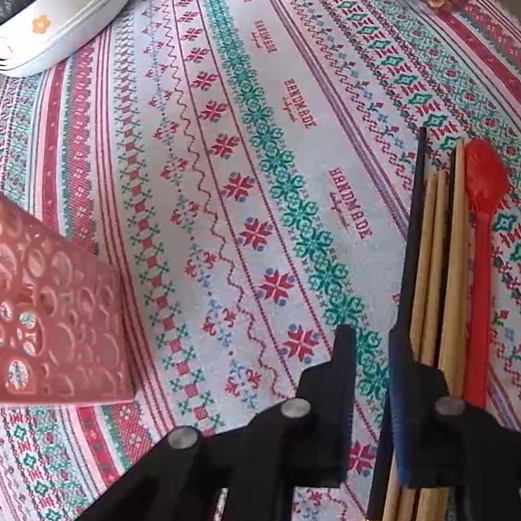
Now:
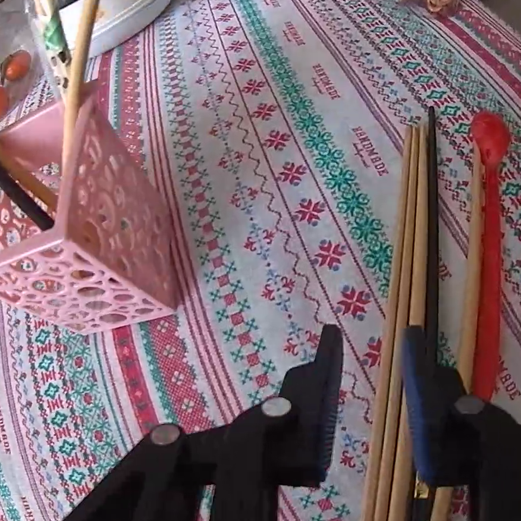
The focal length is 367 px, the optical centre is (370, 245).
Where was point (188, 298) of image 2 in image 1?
[147, 384]
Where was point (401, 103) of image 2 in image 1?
[391, 133]
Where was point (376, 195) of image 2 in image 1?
[356, 267]
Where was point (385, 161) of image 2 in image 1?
[368, 217]
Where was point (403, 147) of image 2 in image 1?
[392, 198]
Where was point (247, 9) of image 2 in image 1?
[213, 5]
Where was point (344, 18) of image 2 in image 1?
[326, 15]
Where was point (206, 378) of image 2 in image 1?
hidden
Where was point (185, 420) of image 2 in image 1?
hidden
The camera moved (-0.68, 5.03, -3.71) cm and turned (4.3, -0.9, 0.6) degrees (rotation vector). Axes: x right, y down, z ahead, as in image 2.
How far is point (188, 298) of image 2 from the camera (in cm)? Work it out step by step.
In image 1: (147, 384)
Lens distortion: too large to triangulate
Depth: about 17.5 cm
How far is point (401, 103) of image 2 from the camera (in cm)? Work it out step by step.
In image 1: (391, 133)
Lens distortion: too large to triangulate
Depth: about 23.7 cm
